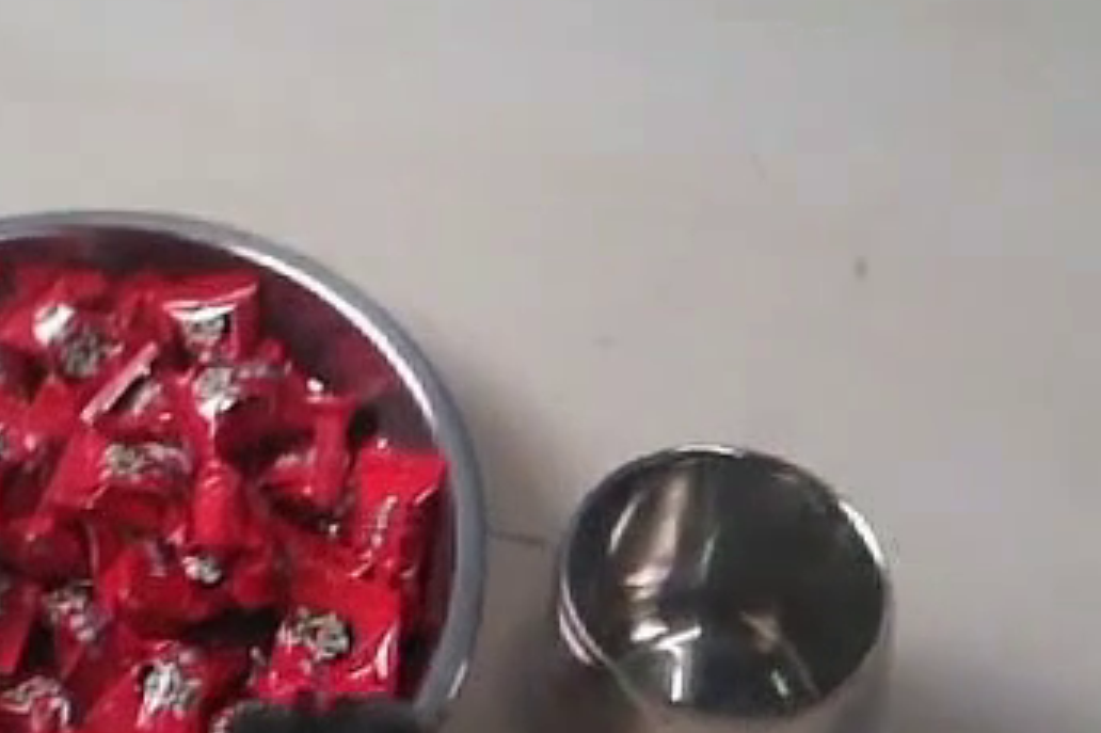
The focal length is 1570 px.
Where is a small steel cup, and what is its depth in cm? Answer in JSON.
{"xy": [724, 587], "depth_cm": 37.3}
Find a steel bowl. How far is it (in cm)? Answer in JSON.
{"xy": [331, 324], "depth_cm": 44.1}
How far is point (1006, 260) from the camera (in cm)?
47.2
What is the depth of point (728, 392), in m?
0.452
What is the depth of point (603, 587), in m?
0.356
